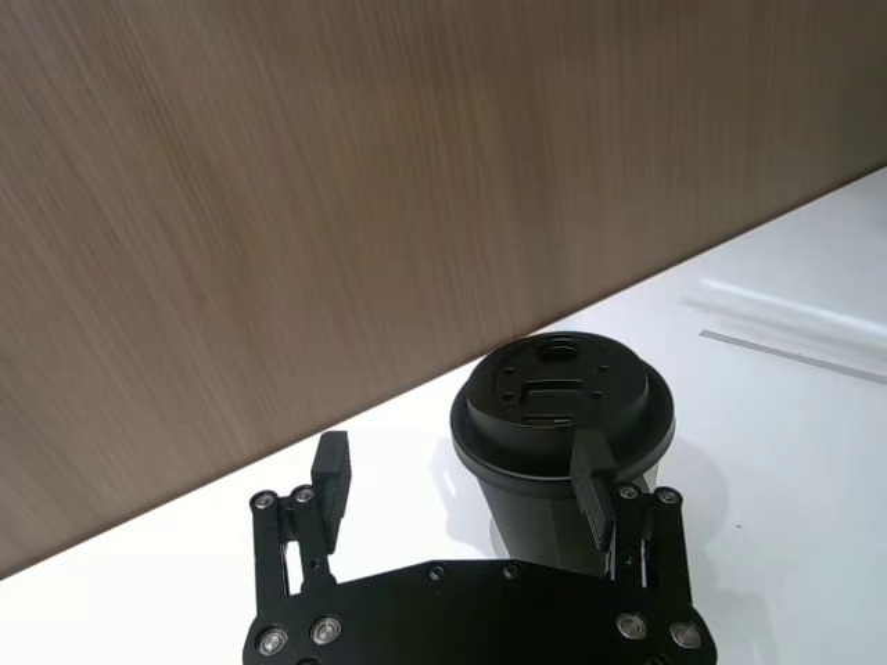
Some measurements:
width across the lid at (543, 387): 8.2 cm
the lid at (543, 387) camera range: 21.1 cm
